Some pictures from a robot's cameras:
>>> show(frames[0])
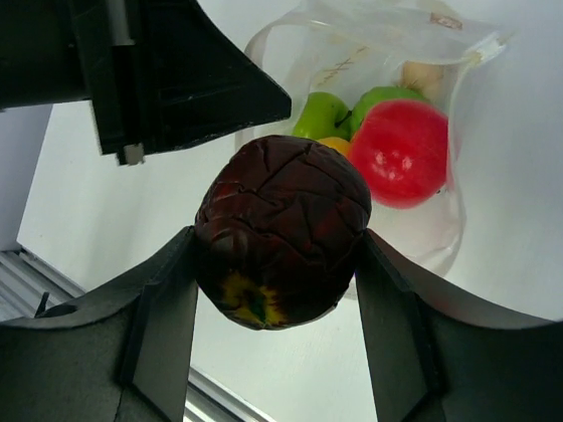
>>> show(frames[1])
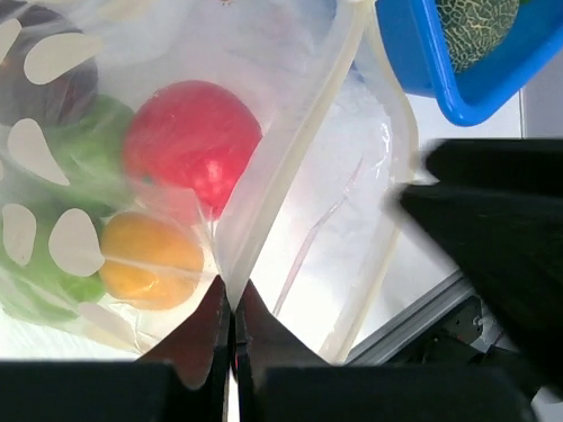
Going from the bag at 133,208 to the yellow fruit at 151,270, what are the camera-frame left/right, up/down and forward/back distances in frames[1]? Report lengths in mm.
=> 13 right / 34 down / 11 back
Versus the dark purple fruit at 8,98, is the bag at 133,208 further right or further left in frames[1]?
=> right
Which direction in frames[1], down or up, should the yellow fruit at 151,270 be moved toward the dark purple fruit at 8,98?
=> up
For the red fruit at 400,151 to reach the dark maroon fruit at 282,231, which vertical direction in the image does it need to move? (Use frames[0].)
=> down
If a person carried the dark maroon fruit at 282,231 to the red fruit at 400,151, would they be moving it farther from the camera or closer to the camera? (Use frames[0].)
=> farther
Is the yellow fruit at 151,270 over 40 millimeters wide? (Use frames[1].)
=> yep
